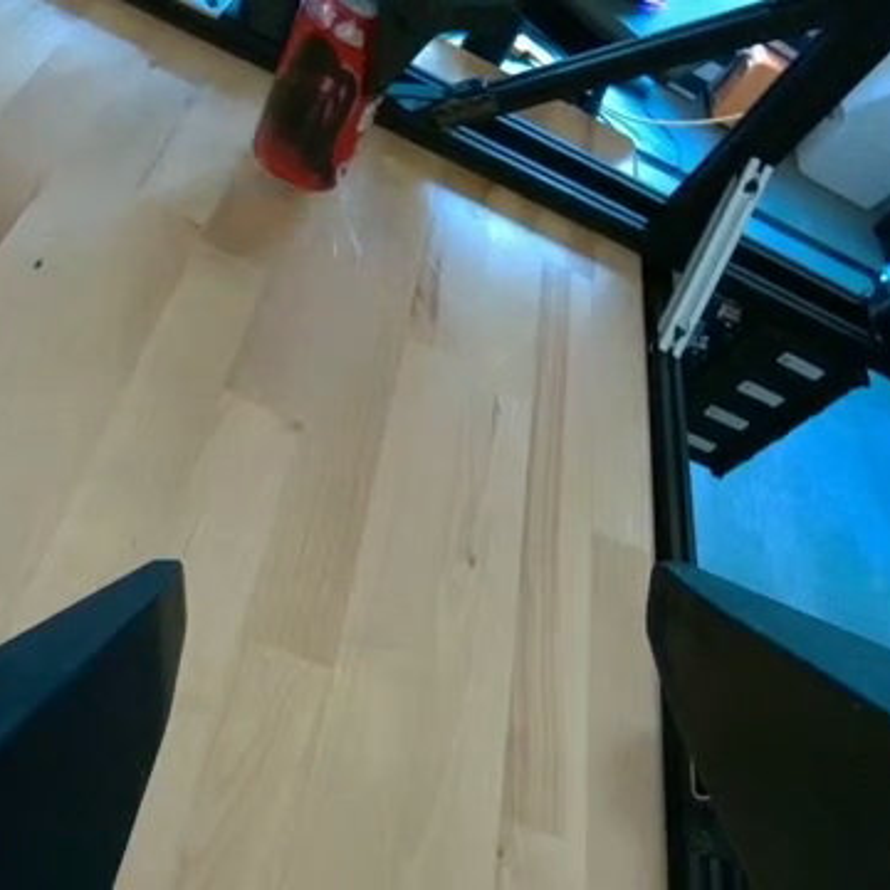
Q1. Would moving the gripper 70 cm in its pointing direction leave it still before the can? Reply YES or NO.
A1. NO

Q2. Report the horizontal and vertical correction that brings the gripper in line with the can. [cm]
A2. left: 2.5 cm, up: 8.8 cm

